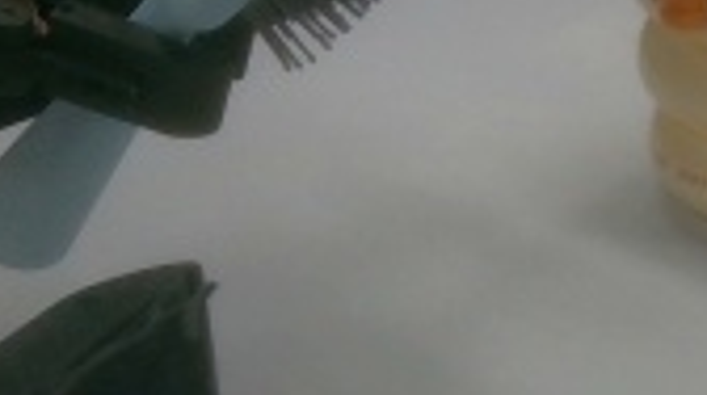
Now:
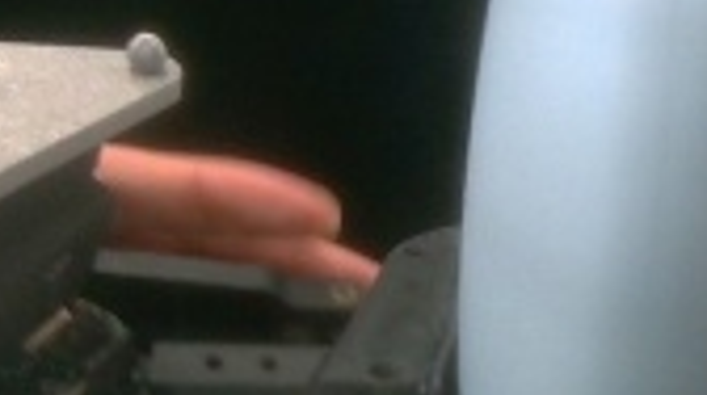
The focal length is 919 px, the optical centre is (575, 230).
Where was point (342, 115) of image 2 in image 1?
out of view
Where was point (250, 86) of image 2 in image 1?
out of view
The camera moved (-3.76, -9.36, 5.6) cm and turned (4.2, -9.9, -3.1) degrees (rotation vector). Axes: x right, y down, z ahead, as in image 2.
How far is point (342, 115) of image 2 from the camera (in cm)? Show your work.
Same point in image 1: out of view, so can't triangulate
Depth by eye ≈ 124.9 cm
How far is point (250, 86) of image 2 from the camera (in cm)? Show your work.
Same point in image 1: out of view, so can't triangulate
Depth by eye ≈ 118.4 cm
